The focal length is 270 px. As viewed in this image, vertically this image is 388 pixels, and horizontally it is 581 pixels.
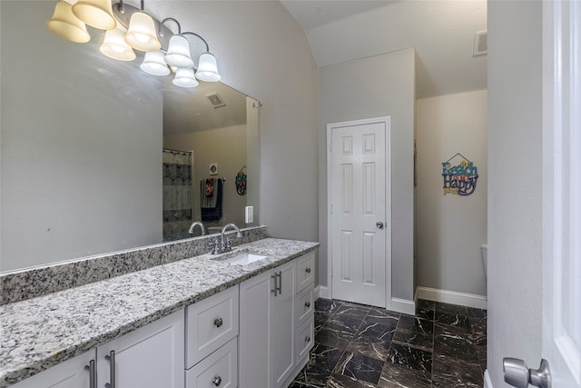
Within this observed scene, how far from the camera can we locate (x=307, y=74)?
10.5 feet

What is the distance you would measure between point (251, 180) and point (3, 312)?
1618 mm

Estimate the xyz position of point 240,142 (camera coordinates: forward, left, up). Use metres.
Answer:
(2.18, 0.41, 0.42)

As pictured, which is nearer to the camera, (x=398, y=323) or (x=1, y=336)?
(x=1, y=336)

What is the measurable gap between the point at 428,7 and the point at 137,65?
2.71 meters

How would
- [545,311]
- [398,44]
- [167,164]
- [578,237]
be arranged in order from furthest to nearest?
1. [398,44]
2. [167,164]
3. [545,311]
4. [578,237]

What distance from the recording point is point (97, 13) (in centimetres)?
116

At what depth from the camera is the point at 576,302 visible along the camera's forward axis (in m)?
0.40

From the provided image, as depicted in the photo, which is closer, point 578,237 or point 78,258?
point 578,237

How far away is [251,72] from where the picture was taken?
7.56 ft

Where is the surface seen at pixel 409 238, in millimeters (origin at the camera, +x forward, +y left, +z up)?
(2918, -1296, -483)

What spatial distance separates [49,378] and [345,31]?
3.45 meters

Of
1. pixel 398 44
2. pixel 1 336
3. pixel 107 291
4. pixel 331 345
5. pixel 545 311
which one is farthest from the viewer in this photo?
pixel 398 44

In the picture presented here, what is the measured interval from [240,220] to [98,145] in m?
1.14

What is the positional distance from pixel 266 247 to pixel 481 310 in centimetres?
269

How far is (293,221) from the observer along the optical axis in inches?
113

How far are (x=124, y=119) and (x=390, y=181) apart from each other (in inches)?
101

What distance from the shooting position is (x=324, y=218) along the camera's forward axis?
11.2 ft

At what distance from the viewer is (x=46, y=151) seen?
1080 millimetres

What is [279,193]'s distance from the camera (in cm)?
264

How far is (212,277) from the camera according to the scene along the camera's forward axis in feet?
4.19

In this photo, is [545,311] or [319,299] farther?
[319,299]

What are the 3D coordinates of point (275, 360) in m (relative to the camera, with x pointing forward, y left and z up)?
(1.62, 0.09, -1.00)
